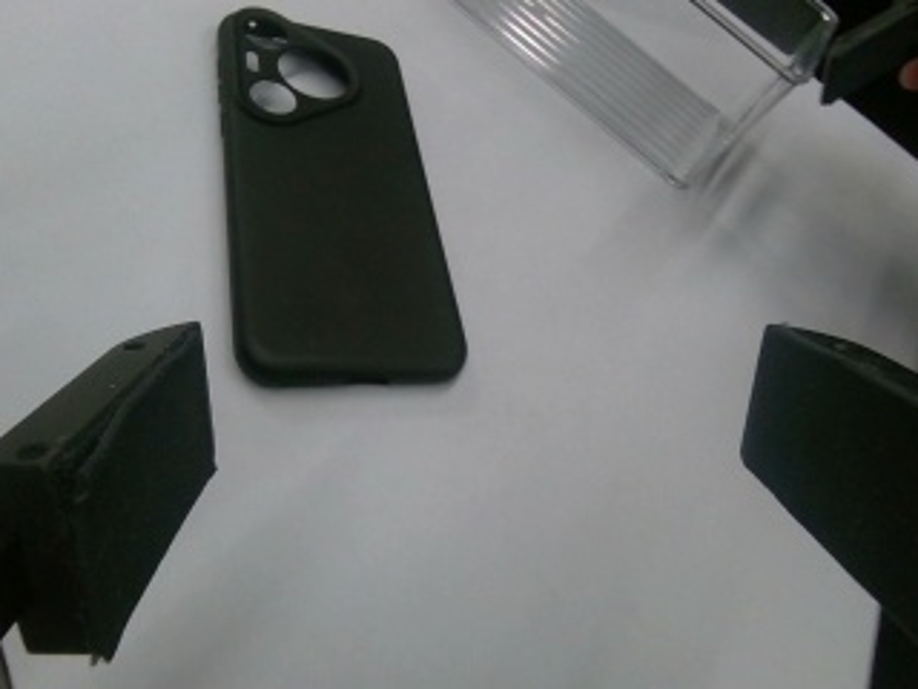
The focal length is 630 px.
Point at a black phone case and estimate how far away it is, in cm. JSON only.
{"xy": [342, 297], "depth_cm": 20.7}
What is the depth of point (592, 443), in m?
0.227
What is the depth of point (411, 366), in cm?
20.6
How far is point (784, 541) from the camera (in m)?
0.238
